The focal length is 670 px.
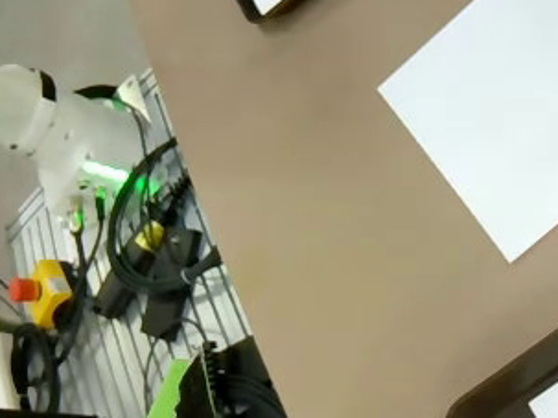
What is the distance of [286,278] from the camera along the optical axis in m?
0.594

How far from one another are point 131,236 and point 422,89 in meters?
0.504

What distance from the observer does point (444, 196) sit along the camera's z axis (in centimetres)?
51.6

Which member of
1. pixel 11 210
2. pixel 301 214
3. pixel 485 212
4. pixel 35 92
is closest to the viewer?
pixel 485 212

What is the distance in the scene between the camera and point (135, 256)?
2.958 ft

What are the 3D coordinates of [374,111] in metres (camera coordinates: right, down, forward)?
(0.084, -0.087, 0.583)

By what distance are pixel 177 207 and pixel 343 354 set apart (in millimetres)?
443

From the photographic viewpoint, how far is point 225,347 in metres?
0.810

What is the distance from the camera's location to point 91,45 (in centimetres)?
260.4

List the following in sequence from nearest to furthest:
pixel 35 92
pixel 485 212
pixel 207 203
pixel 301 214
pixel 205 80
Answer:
1. pixel 485 212
2. pixel 301 214
3. pixel 207 203
4. pixel 205 80
5. pixel 35 92

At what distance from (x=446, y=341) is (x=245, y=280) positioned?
21.3 cm

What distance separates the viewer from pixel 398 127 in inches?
22.15

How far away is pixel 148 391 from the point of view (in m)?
0.866

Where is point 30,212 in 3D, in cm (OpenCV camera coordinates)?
(-45.3, 1.0, 115.4)

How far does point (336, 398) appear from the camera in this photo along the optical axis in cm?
53.0

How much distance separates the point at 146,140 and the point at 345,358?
0.571 m

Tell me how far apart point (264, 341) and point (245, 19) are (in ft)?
1.175

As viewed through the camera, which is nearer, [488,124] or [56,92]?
[488,124]

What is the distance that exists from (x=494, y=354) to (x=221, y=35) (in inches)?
18.73

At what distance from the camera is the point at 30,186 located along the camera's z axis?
8.451ft

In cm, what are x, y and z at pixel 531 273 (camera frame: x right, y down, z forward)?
(18.1, 4.8, 45.5)

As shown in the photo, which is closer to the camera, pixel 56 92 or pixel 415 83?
pixel 415 83
